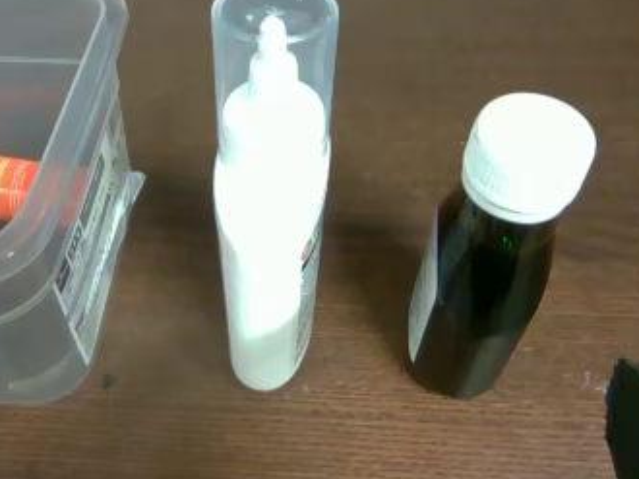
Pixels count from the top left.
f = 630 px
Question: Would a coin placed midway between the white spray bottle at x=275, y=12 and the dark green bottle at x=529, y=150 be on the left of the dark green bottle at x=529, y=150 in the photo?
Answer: yes

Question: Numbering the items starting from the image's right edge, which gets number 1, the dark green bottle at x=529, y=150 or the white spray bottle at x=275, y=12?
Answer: the dark green bottle

